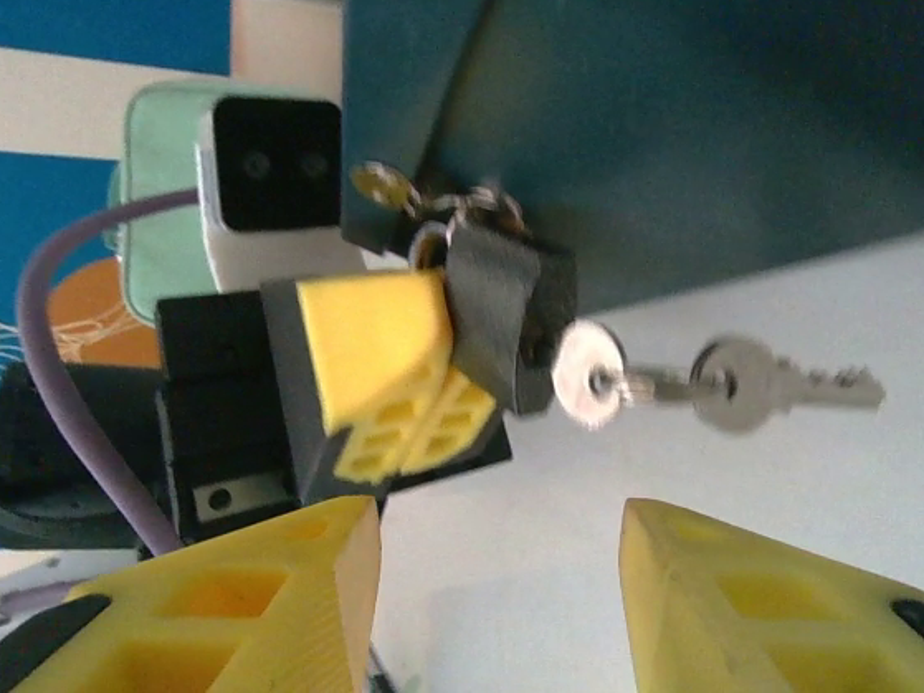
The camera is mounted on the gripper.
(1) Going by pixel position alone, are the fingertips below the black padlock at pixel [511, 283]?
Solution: Yes.
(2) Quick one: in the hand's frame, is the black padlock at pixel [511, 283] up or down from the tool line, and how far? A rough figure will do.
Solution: You'd move 2 centimetres up.
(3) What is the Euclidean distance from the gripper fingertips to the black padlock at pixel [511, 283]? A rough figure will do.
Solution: It measures 4 centimetres.
